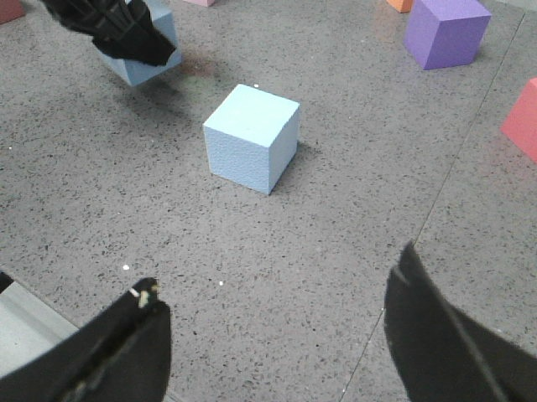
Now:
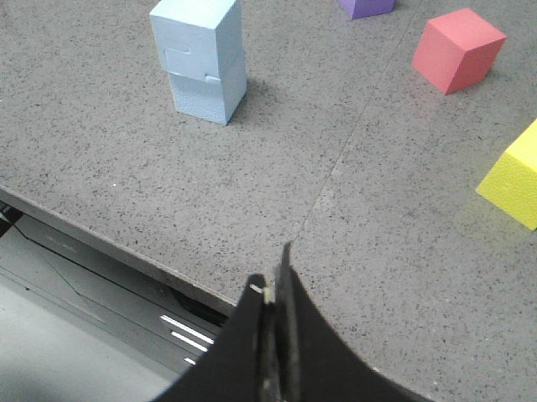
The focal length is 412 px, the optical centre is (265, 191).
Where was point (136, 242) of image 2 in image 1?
hidden
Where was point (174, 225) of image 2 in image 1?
[195, 333]
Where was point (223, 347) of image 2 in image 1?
on the gripper
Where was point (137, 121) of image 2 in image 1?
[162, 184]
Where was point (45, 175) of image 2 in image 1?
[45, 248]
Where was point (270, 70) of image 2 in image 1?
[325, 128]
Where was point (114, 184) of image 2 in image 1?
[126, 267]
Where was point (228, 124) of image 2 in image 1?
[271, 193]
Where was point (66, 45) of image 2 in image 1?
[94, 86]
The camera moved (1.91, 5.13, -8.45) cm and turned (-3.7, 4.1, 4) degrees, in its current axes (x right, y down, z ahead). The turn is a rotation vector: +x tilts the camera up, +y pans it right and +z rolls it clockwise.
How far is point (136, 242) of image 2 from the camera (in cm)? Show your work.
In image 1: hidden, so can't triangulate
Estimated depth ≈ 35.9 cm
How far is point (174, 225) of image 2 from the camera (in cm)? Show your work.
In image 1: (195, 333)
Lens distortion: small
With the camera's turn undone = (195, 333) rotated by (3.7, -4.1, -4) degrees = (175, 311)
Parallax in y = 311 − 225 = 86 px
Pixels from centre = 311 − 191 = 120 px
Depth = (focal length × move down − pixels from centre × move ahead) ÷ parallax = (412 × 5.13 − 120 × (-8.45)) ÷ 86 = (2113.56 − (-1014)) ÷ 86 = 3127.56 ÷ 86 = 36.4 cm
